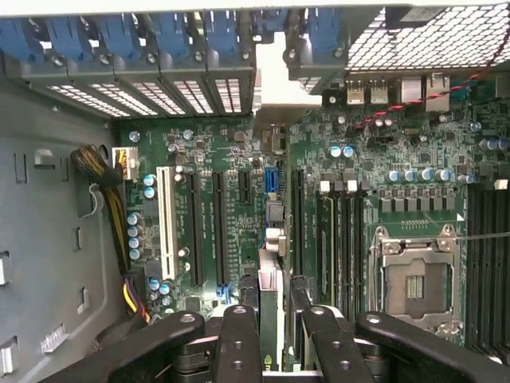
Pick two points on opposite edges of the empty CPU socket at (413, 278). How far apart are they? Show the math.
Physical span ≈ 6.6 cm
Edge pixels: (381, 280), (458, 277)
Apparent span = √((458 − 381)² + (280 − 277)²) = 77 px
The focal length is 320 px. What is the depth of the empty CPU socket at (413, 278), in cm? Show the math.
Distance = focal length × physical span / apparent span = 320 × 6.6 / 77 = 27.4 cm
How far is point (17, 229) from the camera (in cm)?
14.2
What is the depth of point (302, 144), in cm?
24.8
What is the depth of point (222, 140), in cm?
24.6
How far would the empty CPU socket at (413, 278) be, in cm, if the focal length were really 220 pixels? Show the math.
Distance = focal length × physical span / apparent span = 220 × 6.6 / 77 = 18.9 cm
